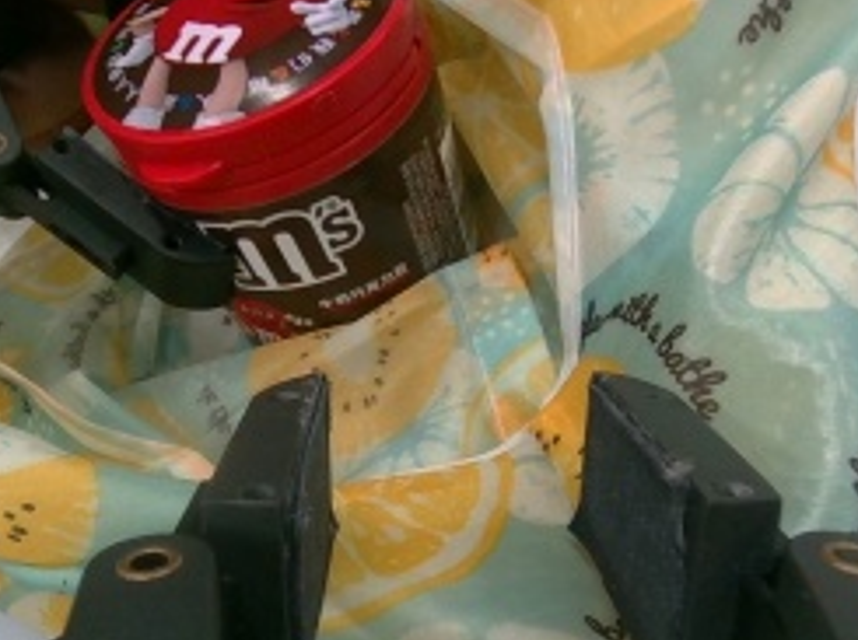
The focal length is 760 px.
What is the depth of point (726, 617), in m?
0.077
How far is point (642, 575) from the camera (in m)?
0.085
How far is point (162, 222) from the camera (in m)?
0.145
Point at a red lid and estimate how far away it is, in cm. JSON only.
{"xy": [327, 57], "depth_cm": 12.7}
